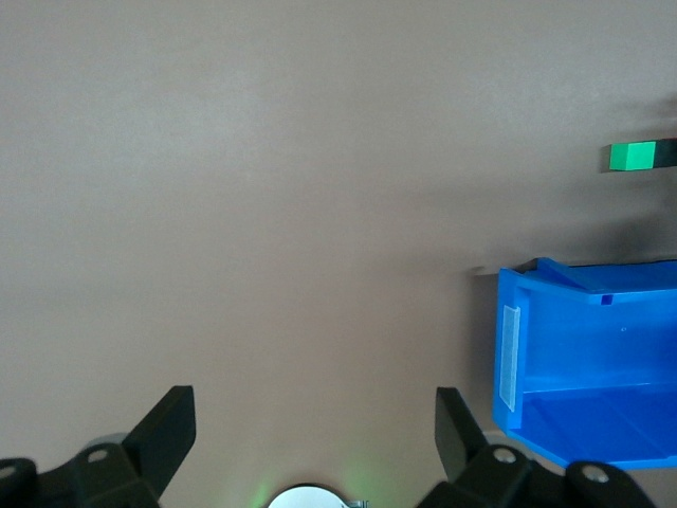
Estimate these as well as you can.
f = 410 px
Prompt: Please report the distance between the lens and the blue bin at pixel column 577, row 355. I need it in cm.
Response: 63.2 centimeters

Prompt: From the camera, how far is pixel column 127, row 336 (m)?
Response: 0.621 meters

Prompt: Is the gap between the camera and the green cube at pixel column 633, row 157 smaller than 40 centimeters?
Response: no

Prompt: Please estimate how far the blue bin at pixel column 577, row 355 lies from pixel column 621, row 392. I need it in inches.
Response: 3.8 inches

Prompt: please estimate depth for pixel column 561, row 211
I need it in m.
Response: 0.577 meters

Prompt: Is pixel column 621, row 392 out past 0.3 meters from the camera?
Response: yes

